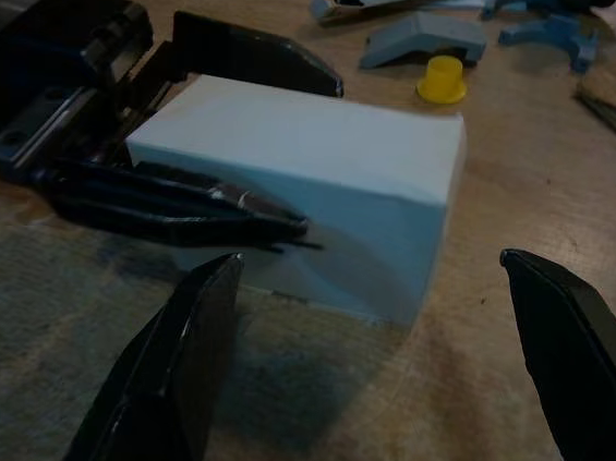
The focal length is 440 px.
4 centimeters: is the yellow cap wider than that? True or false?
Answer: false
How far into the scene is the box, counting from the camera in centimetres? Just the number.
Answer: 12.2
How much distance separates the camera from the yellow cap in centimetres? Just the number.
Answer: 25.1
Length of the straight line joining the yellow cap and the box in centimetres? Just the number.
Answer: 15.5
